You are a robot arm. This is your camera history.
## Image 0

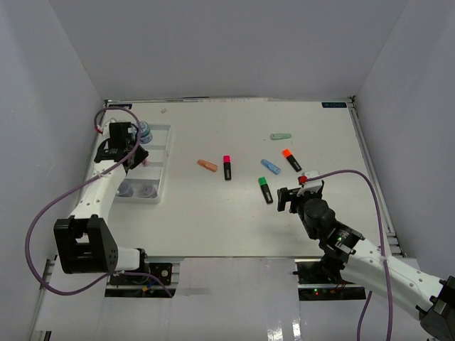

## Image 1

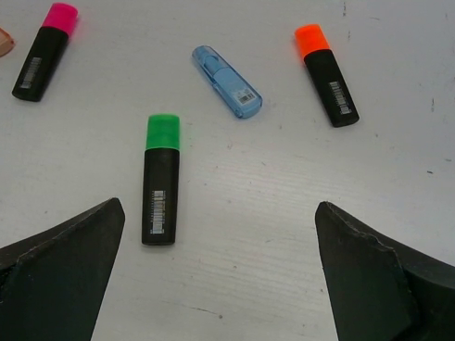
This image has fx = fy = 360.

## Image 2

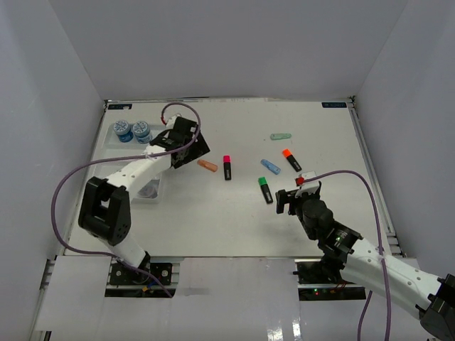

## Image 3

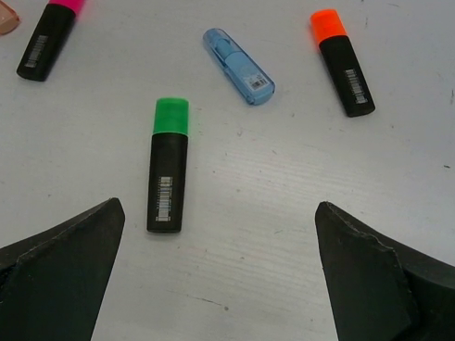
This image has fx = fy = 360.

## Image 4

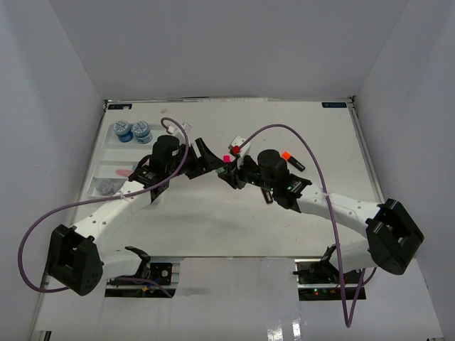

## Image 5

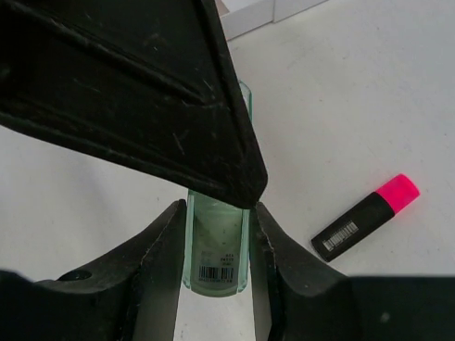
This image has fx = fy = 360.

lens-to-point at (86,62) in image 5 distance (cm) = 8.6
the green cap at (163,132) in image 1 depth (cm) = 28.9
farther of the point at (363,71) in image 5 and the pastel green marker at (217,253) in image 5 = point at (363,71) in image 5
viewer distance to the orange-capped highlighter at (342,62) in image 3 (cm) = 30.2
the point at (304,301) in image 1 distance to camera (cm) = 25.0
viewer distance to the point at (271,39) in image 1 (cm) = 35.0
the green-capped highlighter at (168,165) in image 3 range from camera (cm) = 26.3
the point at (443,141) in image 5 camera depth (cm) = 34.9
